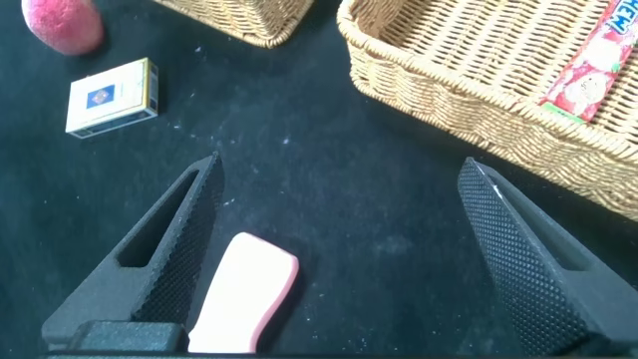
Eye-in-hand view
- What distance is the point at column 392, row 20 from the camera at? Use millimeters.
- Estimated at 281 mm.
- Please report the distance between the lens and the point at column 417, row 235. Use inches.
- I'd say 9.2 in.
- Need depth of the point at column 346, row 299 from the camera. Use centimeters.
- The camera is 23.1 cm from the point at column 346, row 299.
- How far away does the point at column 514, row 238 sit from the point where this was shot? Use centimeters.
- 8.2 cm, roughly.
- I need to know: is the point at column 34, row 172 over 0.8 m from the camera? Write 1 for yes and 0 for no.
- 0
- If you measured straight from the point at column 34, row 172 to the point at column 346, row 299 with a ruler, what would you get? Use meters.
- About 0.352 m apart.
